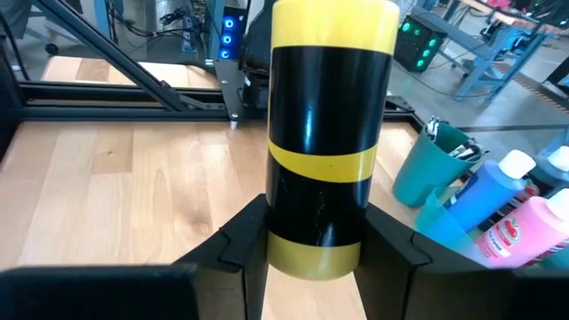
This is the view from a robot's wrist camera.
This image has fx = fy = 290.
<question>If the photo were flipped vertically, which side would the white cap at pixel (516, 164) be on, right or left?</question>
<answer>Right.</answer>
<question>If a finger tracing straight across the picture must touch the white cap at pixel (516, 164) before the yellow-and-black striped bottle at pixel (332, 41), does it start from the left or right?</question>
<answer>Right.</answer>
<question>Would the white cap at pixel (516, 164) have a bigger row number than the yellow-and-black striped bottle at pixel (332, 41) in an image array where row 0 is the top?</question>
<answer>Yes.</answer>
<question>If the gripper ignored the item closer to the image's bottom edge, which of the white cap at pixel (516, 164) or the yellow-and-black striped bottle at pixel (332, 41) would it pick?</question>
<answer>The yellow-and-black striped bottle.</answer>
